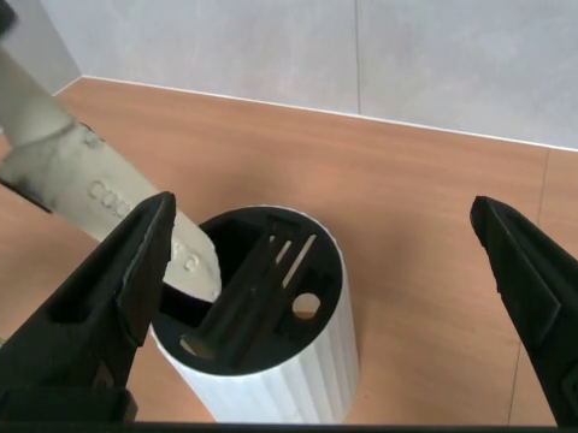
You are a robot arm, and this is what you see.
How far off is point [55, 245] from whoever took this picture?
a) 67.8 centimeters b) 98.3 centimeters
a)
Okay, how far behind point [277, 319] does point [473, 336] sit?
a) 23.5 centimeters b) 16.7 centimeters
b)
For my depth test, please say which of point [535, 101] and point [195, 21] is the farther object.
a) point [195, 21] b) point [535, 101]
a)
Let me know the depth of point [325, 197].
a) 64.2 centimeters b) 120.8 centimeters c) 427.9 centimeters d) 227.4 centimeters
a)
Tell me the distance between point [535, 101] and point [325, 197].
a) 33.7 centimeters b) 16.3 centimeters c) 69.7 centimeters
a)
